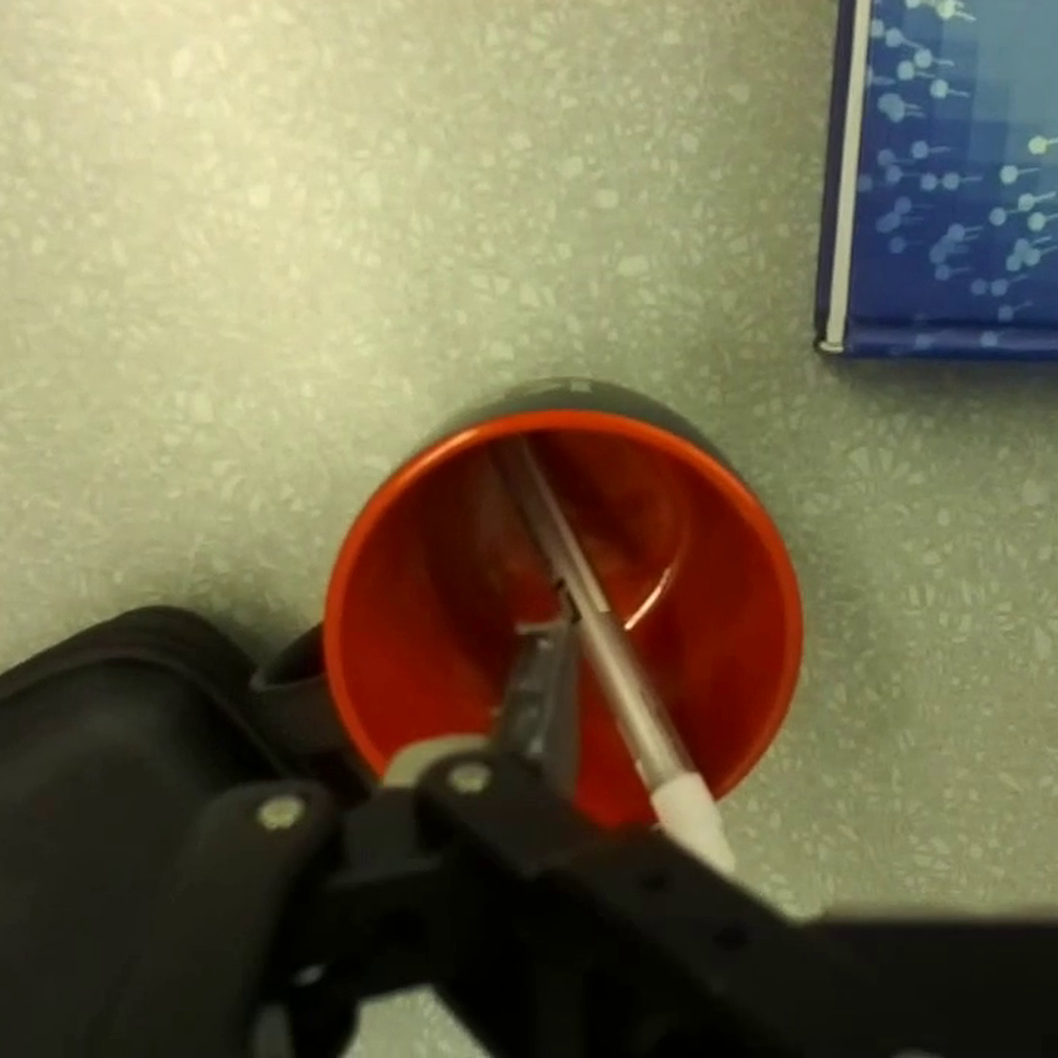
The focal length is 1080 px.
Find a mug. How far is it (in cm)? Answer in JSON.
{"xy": [794, 617], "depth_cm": 19.9}
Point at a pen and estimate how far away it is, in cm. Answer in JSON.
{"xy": [626, 681], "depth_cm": 22.0}
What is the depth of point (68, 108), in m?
0.246
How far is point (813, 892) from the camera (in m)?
0.318
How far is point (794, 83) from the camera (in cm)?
25.1
